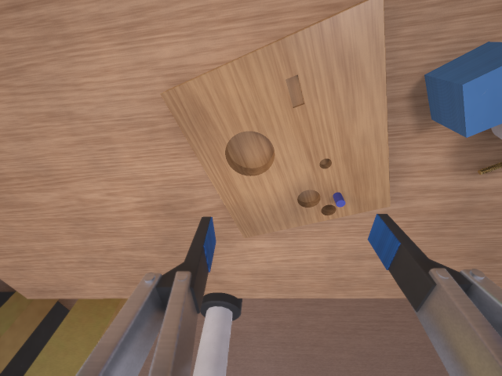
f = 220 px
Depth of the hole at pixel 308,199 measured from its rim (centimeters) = 1
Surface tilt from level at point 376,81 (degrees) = 0
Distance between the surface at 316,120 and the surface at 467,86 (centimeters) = 11
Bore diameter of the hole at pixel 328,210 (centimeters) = 2
